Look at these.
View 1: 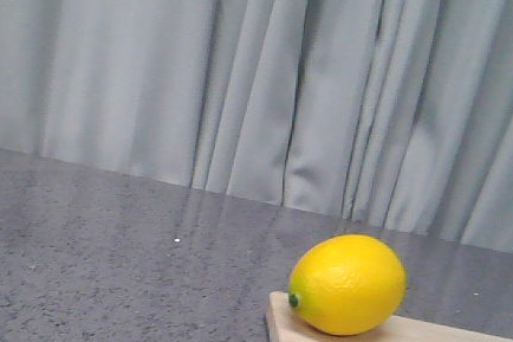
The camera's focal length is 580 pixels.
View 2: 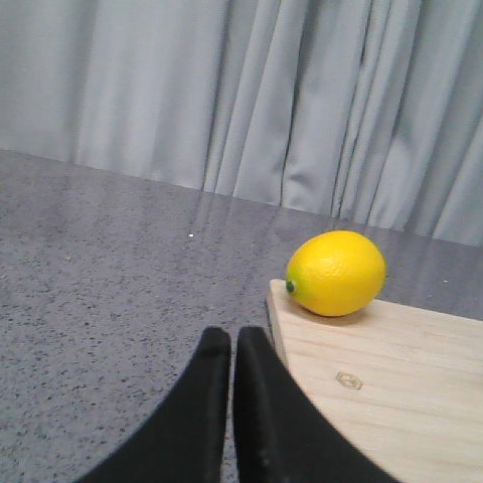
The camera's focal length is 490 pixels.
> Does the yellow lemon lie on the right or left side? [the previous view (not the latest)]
right
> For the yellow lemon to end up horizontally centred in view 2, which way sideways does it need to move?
left
